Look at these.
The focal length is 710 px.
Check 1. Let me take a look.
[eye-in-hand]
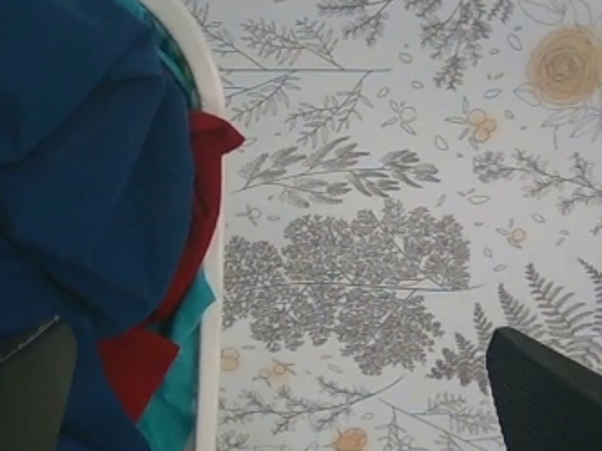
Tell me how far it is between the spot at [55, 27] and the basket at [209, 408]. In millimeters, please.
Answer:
184 mm
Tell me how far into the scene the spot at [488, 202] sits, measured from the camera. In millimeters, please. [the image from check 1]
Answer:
395 mm
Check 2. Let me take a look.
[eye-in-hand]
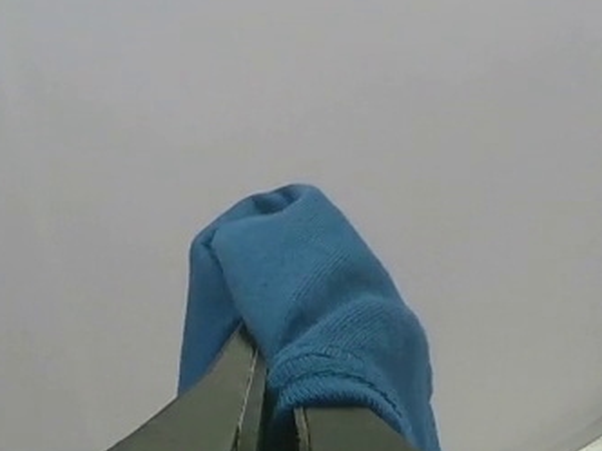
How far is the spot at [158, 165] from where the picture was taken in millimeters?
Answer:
547 mm
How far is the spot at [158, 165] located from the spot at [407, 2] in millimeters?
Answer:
259 mm
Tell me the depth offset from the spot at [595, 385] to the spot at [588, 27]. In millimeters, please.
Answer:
-273 mm
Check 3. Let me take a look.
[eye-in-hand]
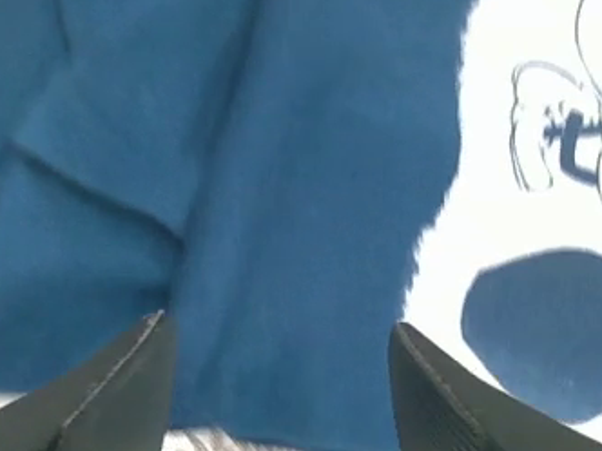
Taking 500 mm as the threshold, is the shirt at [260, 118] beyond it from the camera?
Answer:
No
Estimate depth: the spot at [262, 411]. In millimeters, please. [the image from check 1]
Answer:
428 mm
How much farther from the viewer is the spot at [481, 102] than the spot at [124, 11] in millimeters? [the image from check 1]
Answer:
131 mm
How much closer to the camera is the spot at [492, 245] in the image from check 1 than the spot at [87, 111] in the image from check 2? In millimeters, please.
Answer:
100 mm
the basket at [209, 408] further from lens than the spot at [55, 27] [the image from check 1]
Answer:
Yes
